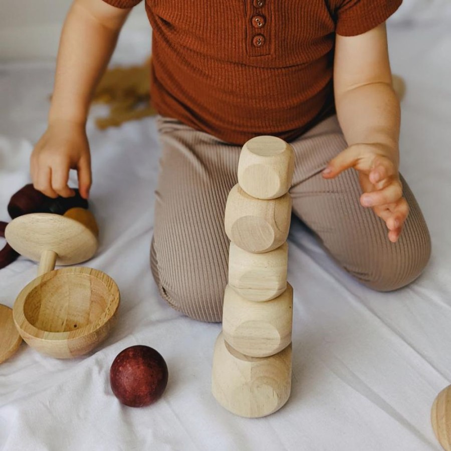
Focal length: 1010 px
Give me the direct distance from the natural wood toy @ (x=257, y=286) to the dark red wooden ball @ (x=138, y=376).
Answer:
12.2 centimetres
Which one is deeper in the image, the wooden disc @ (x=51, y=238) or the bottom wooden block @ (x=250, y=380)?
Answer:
the wooden disc
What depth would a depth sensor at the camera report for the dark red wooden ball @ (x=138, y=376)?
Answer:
74.8 centimetres
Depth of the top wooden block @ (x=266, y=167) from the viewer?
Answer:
65.3 centimetres
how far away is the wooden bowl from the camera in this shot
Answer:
81.5 centimetres
